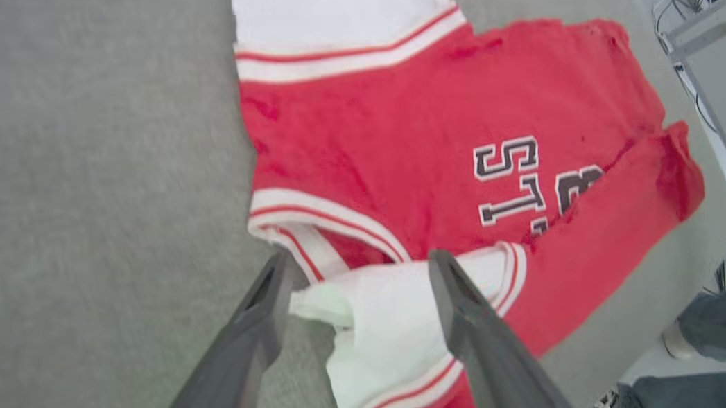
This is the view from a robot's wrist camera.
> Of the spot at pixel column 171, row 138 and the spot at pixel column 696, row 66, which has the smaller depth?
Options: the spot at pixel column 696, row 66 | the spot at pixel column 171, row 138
the spot at pixel column 171, row 138
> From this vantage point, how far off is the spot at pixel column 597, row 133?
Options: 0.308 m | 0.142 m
0.308 m
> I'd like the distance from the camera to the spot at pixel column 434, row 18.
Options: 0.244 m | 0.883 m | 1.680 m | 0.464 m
0.244 m
